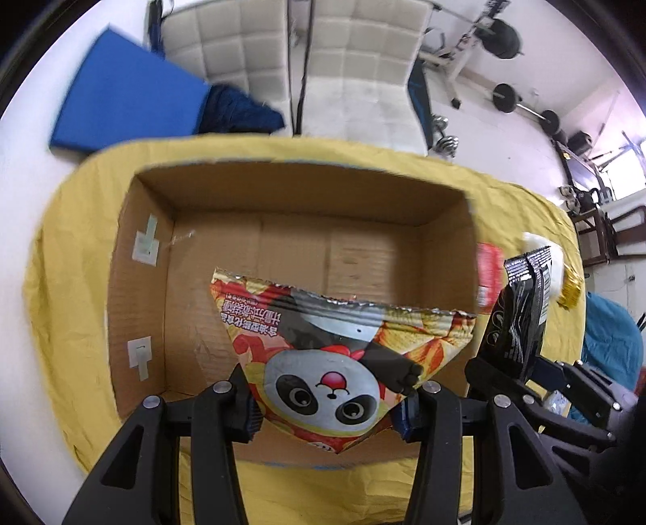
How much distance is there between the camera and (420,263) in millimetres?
288

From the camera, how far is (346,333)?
2.61 inches

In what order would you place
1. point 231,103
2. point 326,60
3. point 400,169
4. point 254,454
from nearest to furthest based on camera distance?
point 254,454, point 400,169, point 231,103, point 326,60

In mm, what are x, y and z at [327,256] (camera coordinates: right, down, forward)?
(4, -20, 284)

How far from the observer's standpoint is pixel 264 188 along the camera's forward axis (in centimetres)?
22.9

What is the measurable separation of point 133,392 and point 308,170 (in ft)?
0.935

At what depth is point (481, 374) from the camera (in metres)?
0.113

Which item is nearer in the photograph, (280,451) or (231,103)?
(280,451)

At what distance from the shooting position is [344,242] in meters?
0.286

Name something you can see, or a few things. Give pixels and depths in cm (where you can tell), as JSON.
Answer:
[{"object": "panda-print snack bag", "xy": [335, 355], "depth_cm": 6.5}, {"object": "blue mat", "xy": [121, 93]}, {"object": "open cardboard box", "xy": [170, 259], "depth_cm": 26.3}]

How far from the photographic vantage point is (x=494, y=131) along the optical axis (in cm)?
130.2

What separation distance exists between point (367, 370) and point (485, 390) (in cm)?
9.7

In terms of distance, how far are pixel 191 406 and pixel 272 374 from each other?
0.110 ft

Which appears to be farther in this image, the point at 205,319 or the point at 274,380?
the point at 205,319

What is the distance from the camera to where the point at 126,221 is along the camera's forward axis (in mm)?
177

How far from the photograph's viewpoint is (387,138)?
2.190 ft

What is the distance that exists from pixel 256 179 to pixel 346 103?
68.8 cm

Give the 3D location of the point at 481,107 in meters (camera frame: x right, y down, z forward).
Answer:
(1.252, -1.321, 1.332)
